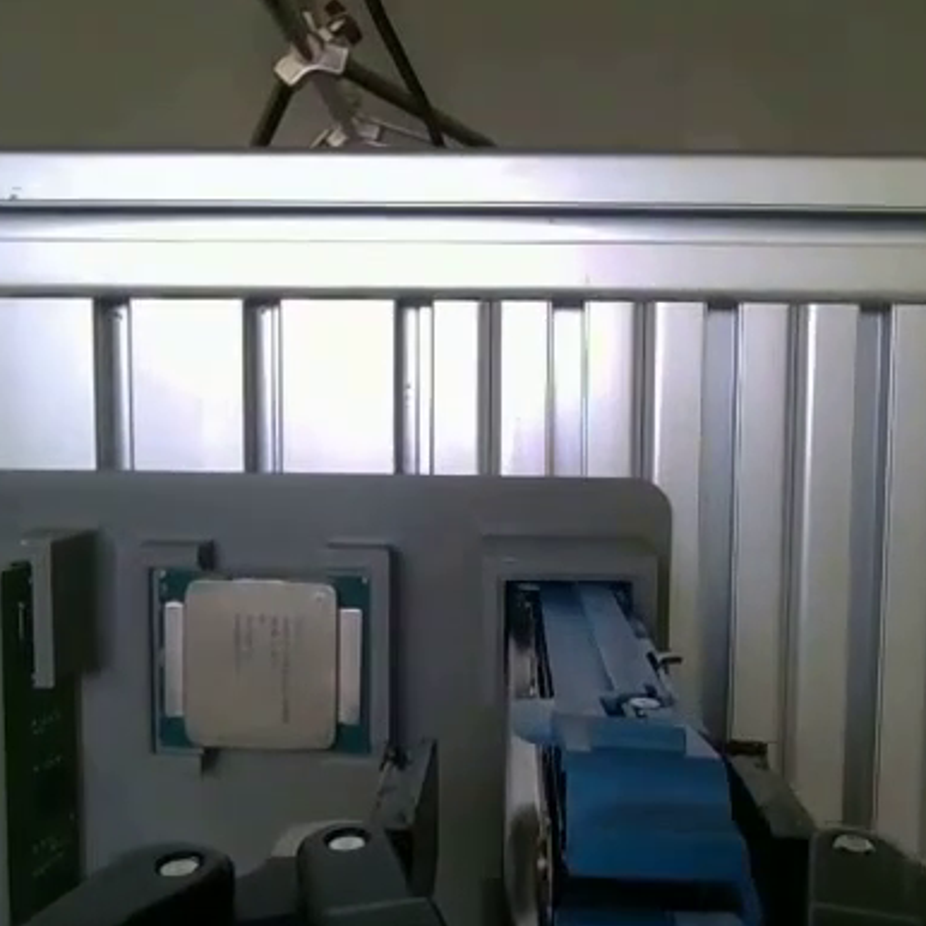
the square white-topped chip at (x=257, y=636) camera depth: 8.9 inches
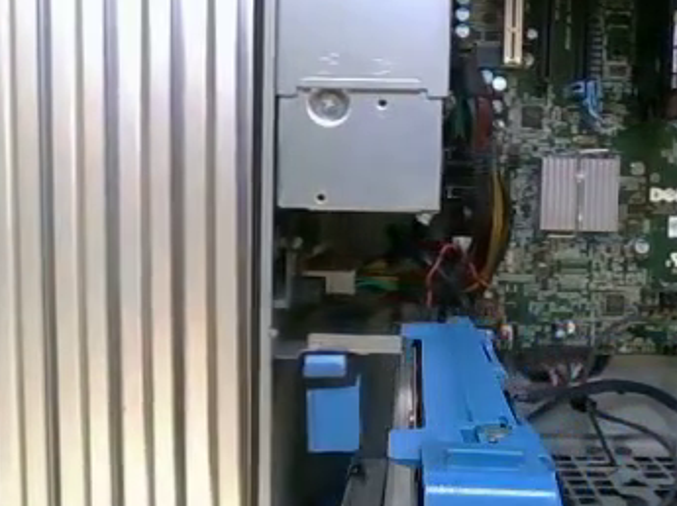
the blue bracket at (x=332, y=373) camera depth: 12.3 inches
